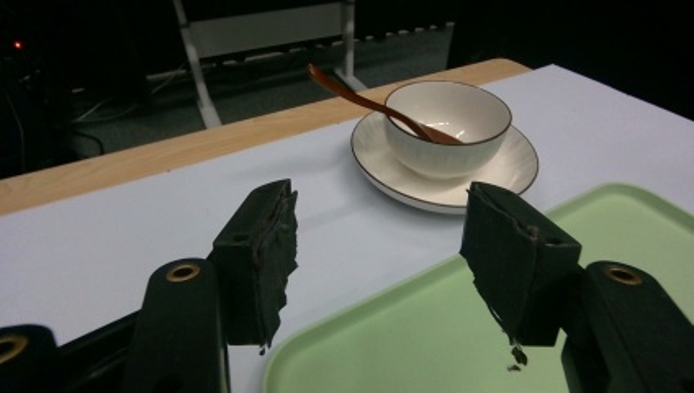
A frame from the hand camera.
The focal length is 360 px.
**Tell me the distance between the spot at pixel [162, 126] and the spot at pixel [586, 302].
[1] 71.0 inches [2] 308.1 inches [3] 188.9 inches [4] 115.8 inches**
[1]

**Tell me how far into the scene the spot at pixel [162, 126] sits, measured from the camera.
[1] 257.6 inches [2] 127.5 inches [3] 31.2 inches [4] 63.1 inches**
[4]

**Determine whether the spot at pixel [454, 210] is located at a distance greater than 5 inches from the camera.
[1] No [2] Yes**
[2]

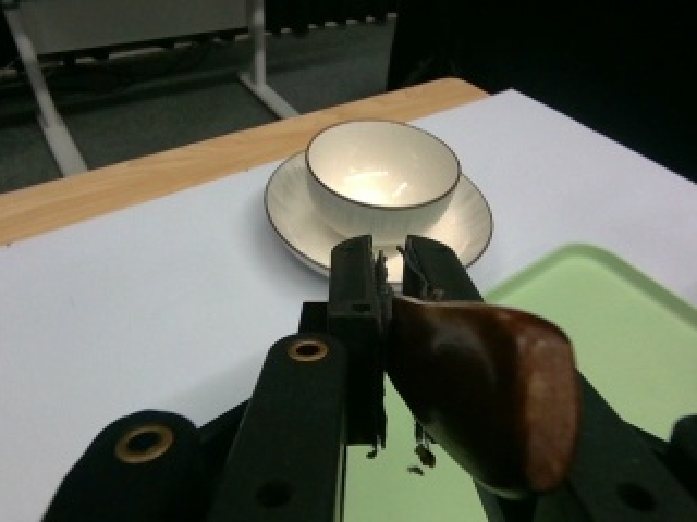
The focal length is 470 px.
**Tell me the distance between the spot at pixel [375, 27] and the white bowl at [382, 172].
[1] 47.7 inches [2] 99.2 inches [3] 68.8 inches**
[2]

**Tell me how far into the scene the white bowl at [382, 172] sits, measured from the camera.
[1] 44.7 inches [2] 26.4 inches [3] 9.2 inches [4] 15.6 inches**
[4]

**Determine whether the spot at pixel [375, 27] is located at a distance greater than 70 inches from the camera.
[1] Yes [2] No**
[1]

